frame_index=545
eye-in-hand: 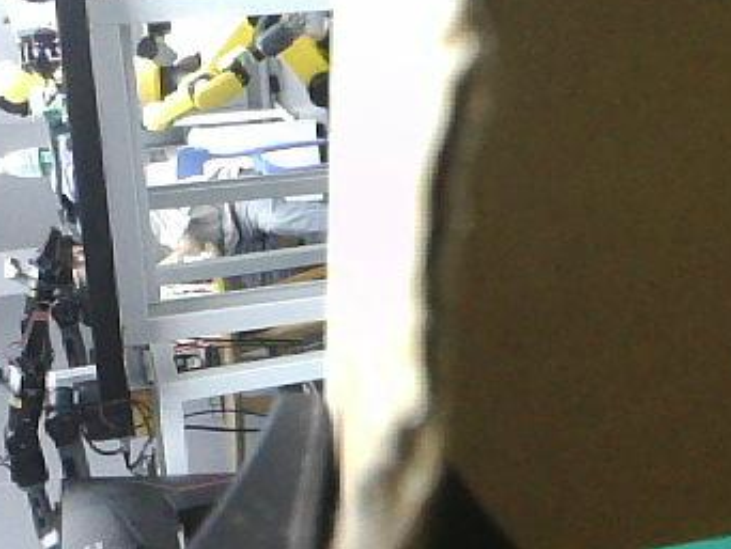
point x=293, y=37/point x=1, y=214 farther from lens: Point x=1, y=214.
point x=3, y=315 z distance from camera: 5.3m.
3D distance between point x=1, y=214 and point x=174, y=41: 2.4m.
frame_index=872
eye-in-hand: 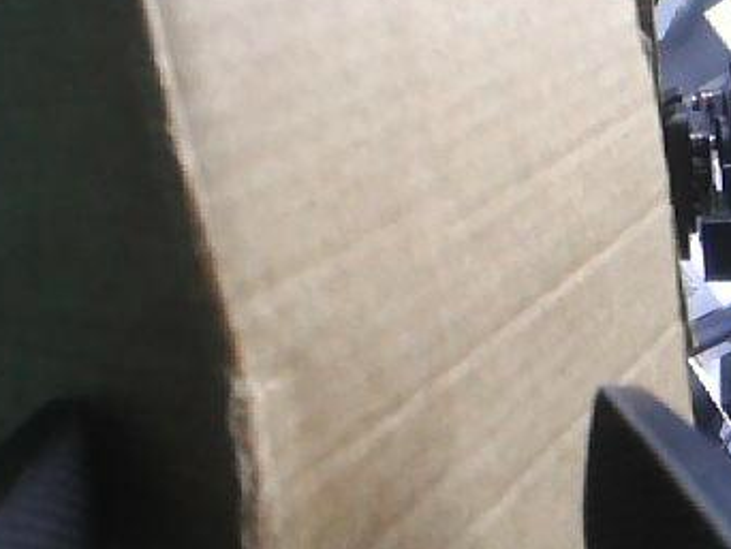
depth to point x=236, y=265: 0.1m.
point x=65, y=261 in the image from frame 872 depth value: 0.1m.
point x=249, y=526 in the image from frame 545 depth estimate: 0.1m.
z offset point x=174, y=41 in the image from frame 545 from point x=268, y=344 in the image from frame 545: 1.2m.
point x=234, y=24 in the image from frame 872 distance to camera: 0.1m.
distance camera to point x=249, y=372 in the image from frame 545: 2.0m.
